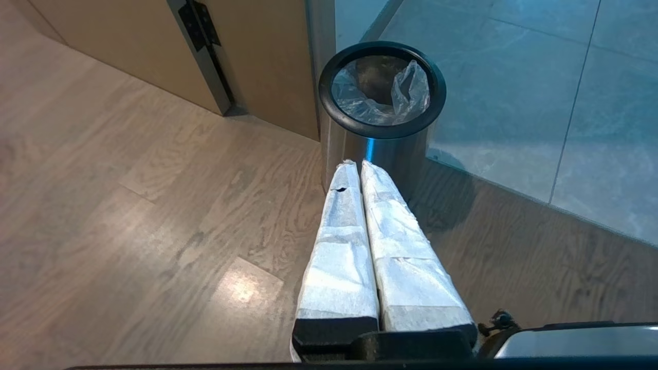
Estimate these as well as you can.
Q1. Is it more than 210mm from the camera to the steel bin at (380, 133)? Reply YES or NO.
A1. YES

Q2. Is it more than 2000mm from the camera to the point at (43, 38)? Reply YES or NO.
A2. NO

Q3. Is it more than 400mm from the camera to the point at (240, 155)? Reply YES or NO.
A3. YES

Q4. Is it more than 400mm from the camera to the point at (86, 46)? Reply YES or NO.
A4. YES

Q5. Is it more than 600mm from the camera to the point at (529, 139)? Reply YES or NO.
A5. YES

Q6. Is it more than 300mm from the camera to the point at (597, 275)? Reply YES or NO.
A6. YES

